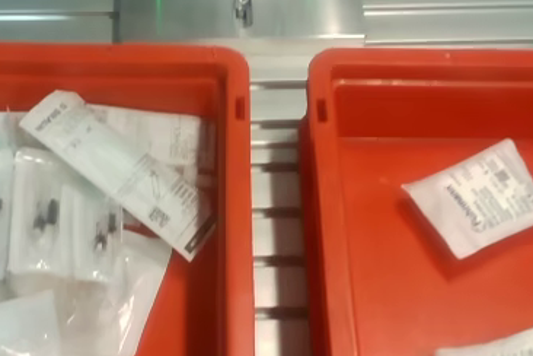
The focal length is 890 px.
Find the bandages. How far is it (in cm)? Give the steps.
Position in the image: (479, 194)
Endpoints: (461, 162), (496, 240)
Apparent size = sqrt((496 - 461)^2 + (240 - 162)^2) = 85 px
True size: about 6.3 cm
Depth = focal length * true size / apparent size = 890 * 6.3 / 85 = 66.0 cm
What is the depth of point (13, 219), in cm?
55.4
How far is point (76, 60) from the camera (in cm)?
61.1
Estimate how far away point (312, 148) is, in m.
0.585
